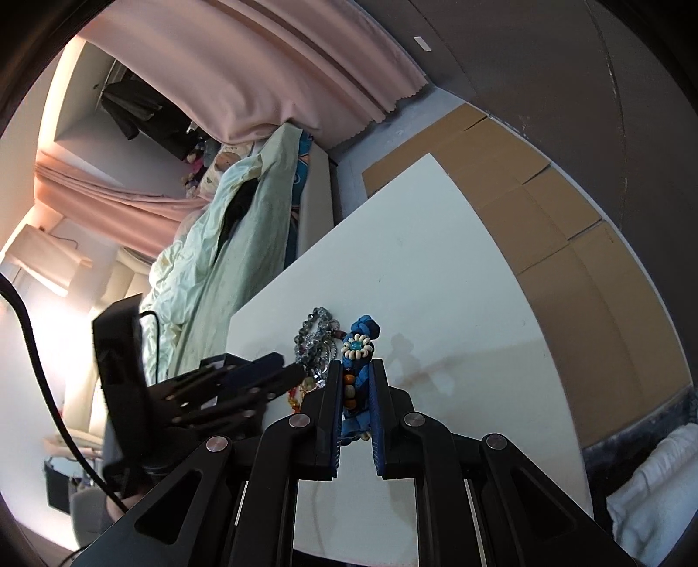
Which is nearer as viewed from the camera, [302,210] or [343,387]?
[343,387]

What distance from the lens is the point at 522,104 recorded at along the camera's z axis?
1.632 feet

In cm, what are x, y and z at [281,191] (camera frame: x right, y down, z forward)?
(-25.1, -38.1, 86.4)

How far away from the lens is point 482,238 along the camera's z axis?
0.585 ft

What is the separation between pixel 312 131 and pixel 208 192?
0.93 meters

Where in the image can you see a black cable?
(31, 340)

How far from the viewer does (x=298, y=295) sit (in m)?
0.34

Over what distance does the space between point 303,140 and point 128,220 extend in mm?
1714

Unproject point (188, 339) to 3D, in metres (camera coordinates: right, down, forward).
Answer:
(-0.496, 0.117, 0.700)

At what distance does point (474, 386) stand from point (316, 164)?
1.38m

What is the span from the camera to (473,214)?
19.2 centimetres

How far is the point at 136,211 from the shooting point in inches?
63.44

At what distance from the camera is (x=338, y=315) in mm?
266

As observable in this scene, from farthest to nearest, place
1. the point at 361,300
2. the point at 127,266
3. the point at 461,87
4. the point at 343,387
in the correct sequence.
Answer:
the point at 127,266
the point at 461,87
the point at 361,300
the point at 343,387

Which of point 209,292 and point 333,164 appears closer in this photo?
point 209,292

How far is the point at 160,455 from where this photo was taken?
105mm

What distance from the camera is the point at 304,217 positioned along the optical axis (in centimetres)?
90.4

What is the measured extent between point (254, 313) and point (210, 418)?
281 mm
